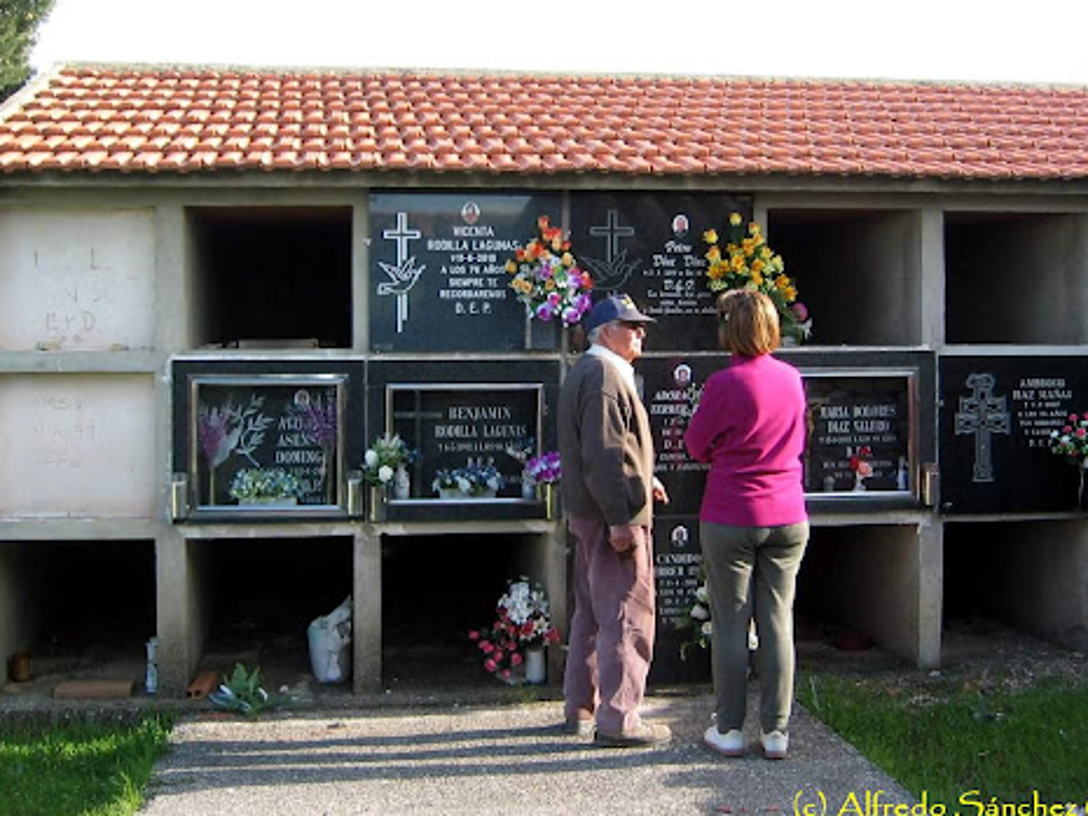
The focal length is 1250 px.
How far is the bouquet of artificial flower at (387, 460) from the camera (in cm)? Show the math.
Edge pixels: (387, 434), (387, 486)
Physical span ≈ 29.2 cm
Span in the image = 486 − 434 = 52 px
Depth = focal length × physical span ÷ span in the image = 1250 × 29.2 ÷ 52 = 701.9 cm
